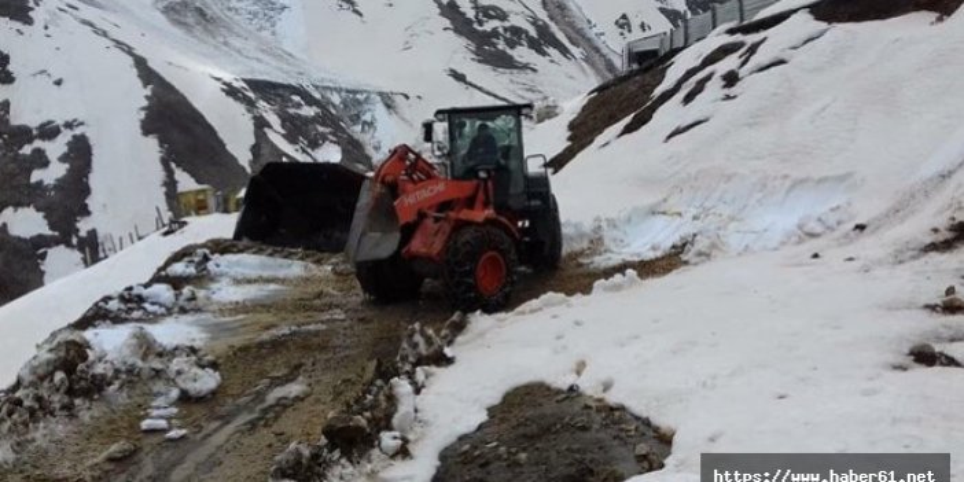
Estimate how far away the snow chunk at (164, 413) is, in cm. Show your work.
Opposite edges: (147, 413), (178, 411)
Physical size ≈ 25.5 cm
Size in pixels = √((178 − 147)² + (413 − 411)²) = 31 px
Focal length ≈ 940 px
Depth = focal length × physical size / size in pixels = 940 × 25.5 / 31 = 773.2 cm
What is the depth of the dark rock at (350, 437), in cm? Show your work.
Opposite edges: (321, 434), (372, 434)
Physical size ≈ 32.6 cm
Size in pixels = 372 − 321 = 51 px
Depth = focal length × physical size / size in pixels = 940 × 32.6 / 51 = 600.9 cm
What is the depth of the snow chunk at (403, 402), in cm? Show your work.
Opposite edges: (404, 378), (403, 433)
Physical size ≈ 38.7 cm
Size in pixels = √((404 − 403)² + (433 − 378)²) = 55 px
Depth = focal length × physical size / size in pixels = 940 × 38.7 / 55 = 661.4 cm
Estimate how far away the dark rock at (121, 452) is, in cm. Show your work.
Opposite edges: (102, 459), (135, 443)
Physical size ≈ 26.6 cm
Size in pixels = √((135 − 102)² + (459 − 443)²) = 37 px
Depth = focal length × physical size / size in pixels = 940 × 26.6 / 37 = 675.8 cm
